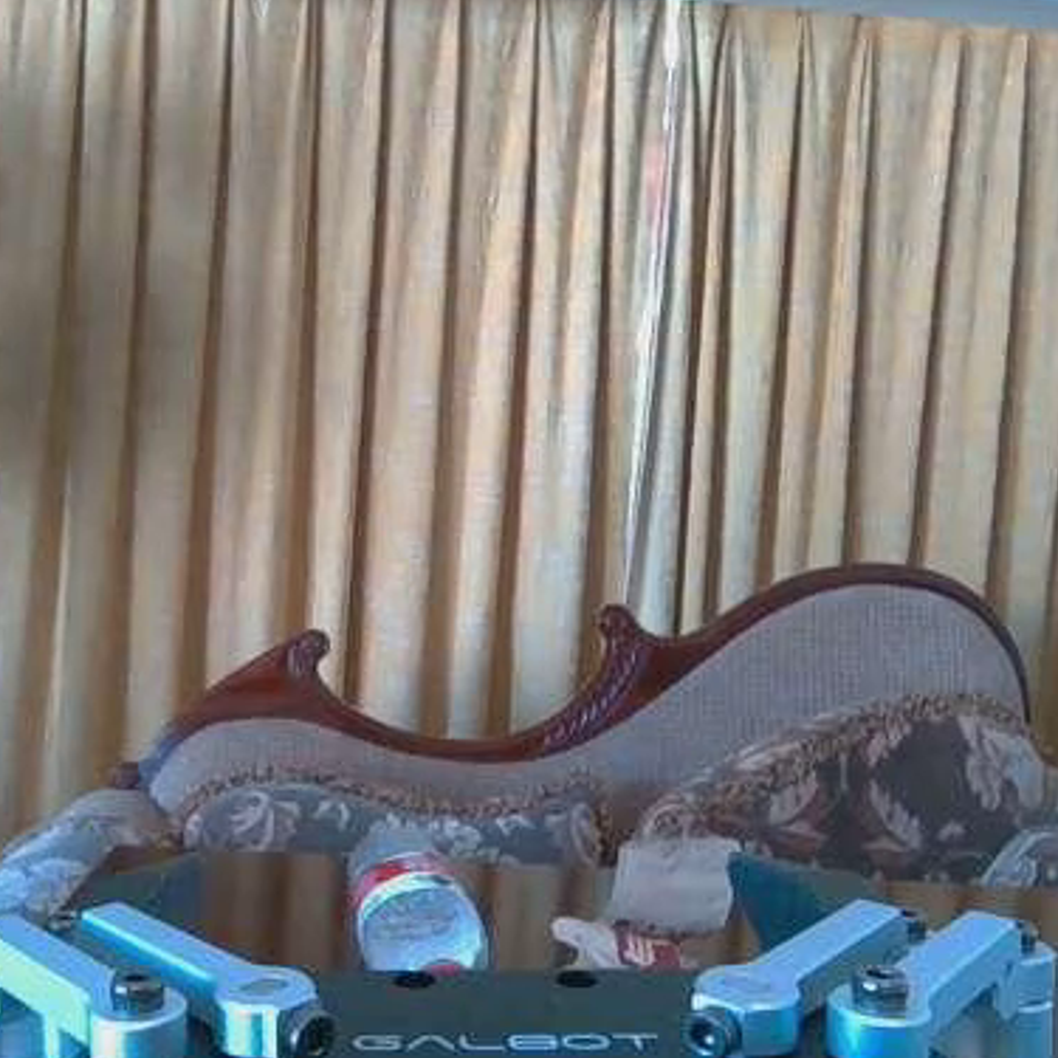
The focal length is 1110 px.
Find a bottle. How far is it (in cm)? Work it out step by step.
Location: (418, 921)
Edge pixels: (351, 897), (469, 897)
Span in the image = 469 - 351 = 118 px
Physical span: about 6.7 cm
Distance from the camera = focal length * physical span / span in the image = 1110 * 6.7 / 118 = 63.0 cm
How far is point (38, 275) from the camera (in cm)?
247.6
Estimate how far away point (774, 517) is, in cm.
266.0
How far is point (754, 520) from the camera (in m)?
2.632
